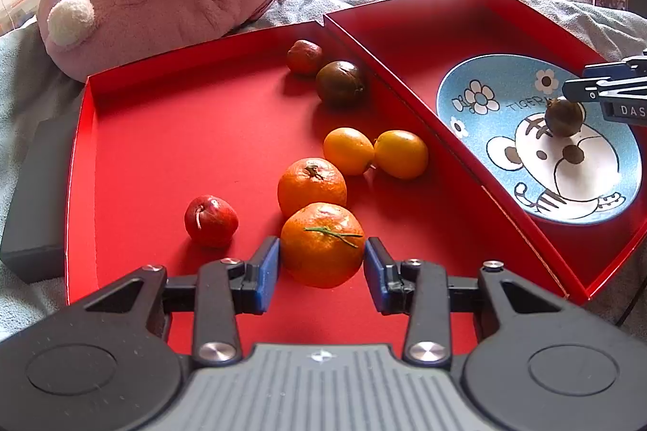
Scanning sideways across the image, starting from which edge, right or left, would the blue cartoon plate located at 582,178 turn up sooner?
right
If this photo were cut into a left photo and a right photo, which one, right or left, would the dark brown fruit located at 564,117 mostly fit into?
right
If the dark brown fruit located at 564,117 were dragged vertically to the bottom of the photo, would the bottom-left quarter contain it?
no
